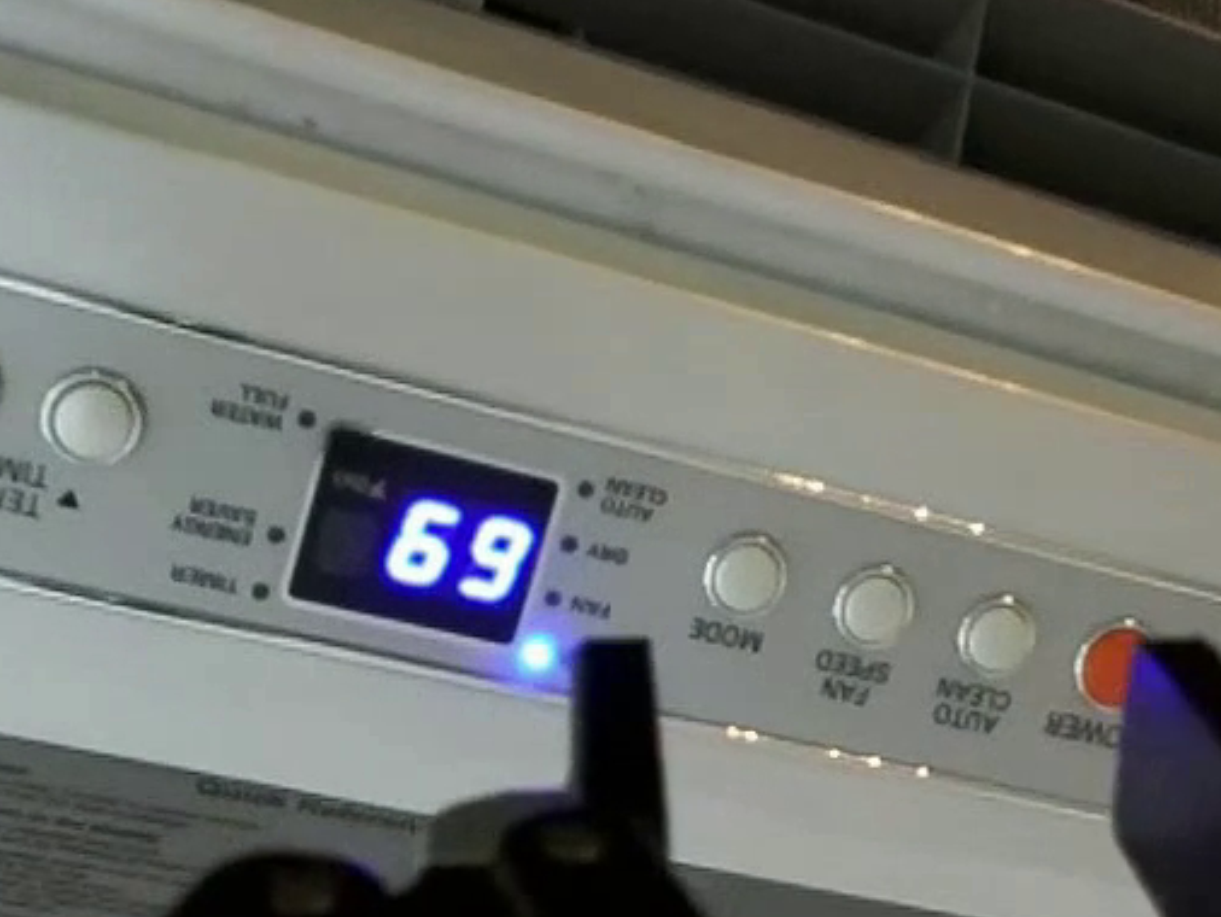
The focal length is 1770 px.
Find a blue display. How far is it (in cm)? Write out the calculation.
Location: (428, 524)
Opposite edges: (311, 510), (535, 568)
Size in pixels = √((535 - 311)² + (568 - 510)²) = 231 px
Real size ≈ 4.0 cm
Depth = focal length × real size / size in pixels = 1770 × 4.0 / 231 = 30.6 cm
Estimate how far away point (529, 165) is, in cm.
29.8
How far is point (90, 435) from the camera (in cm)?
28.3
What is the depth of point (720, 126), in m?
0.309
